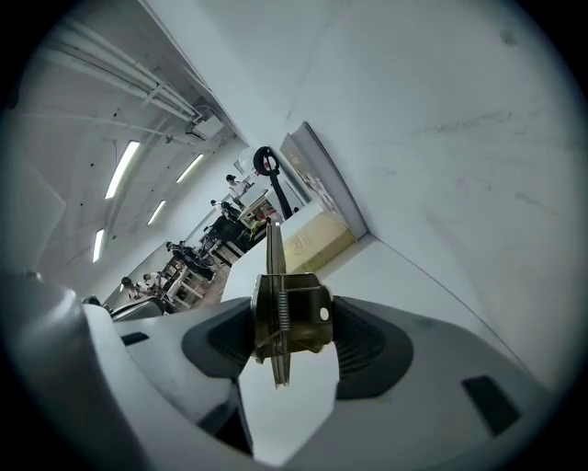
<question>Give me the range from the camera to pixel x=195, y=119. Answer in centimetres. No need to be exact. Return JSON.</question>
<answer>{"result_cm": 199}</answer>
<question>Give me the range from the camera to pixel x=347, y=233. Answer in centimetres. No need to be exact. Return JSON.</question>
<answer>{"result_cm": 31}</answer>
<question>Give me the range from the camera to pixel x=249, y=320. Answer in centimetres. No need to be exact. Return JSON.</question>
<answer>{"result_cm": 8}</answer>
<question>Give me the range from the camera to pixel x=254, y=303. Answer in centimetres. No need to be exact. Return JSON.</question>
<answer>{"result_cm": 8}</answer>
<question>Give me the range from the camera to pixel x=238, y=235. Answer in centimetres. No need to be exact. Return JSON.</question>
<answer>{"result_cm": 255}</answer>
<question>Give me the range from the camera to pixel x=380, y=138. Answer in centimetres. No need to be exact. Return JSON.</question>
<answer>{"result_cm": 11}</answer>
